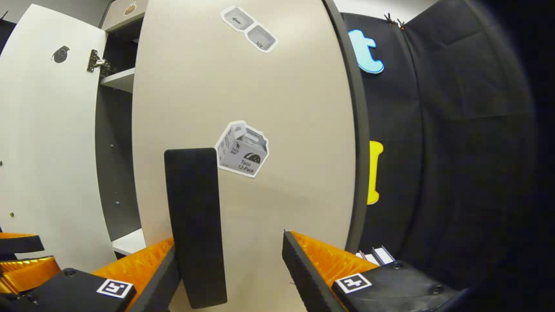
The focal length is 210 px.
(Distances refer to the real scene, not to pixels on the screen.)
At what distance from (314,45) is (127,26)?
0.431 m

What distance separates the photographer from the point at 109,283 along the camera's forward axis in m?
0.053

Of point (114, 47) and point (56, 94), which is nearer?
point (56, 94)

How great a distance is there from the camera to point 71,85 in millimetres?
223

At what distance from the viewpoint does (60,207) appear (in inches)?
8.19

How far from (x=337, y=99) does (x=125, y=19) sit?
1.606 ft

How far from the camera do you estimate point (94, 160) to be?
307 millimetres

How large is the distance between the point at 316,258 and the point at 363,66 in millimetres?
1013

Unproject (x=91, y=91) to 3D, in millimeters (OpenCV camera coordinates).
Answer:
(-375, -152, 279)

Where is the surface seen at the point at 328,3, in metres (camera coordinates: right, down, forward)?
(0.103, -0.268, 0.241)

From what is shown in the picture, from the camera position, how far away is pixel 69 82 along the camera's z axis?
0.217 metres

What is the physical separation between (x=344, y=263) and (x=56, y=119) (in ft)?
1.500

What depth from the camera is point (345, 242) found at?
0.271 metres

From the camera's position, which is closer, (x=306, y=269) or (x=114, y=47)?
(x=306, y=269)

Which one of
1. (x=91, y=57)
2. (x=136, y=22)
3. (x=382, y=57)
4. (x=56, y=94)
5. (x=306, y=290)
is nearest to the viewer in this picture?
(x=306, y=290)

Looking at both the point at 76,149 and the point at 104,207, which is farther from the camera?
the point at 104,207

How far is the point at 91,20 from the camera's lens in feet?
0.763

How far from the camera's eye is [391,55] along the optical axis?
857 millimetres

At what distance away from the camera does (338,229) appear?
0.866 ft

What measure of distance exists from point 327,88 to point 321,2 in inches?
7.07

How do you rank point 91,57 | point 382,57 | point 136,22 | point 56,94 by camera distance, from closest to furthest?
point 56,94, point 91,57, point 136,22, point 382,57

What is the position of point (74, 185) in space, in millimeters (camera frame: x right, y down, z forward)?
(-376, 77, 250)

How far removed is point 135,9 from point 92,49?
0.491 ft
